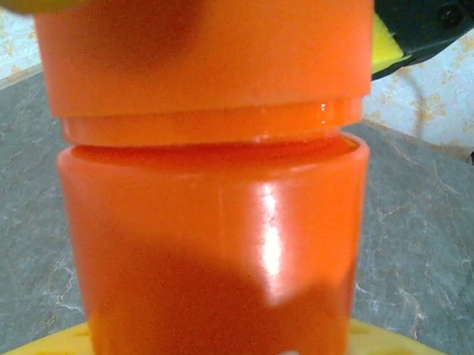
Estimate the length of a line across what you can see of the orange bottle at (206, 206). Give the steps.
Physical span ≈ 4.8 cm
Edge pixels: (66, 206), (361, 206)
Apparent span = 361 − 66 = 295 px
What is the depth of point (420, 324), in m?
0.332
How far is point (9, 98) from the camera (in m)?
0.493
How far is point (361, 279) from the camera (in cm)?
35.9
